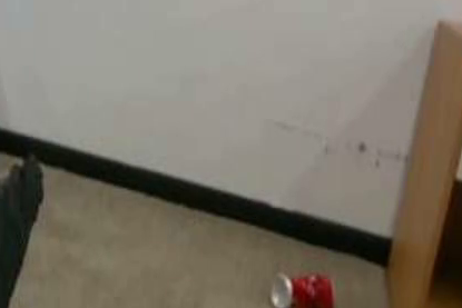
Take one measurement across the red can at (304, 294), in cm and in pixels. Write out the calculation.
Physical span: about 12.2 cm
Edge pixels: (271, 294), (333, 294)
Apparent span = 333 - 271 = 62 px
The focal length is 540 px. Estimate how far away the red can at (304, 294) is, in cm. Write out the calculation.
Depth = focal length * physical span / apparent span = 540 * 12.2 / 62 = 106.3 cm
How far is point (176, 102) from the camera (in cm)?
126.8
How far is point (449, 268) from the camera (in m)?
1.106
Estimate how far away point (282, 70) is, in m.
1.205
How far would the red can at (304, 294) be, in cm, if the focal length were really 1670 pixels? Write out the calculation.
Depth = focal length * physical span / apparent span = 1670 * 12.2 / 62 = 328.6 cm
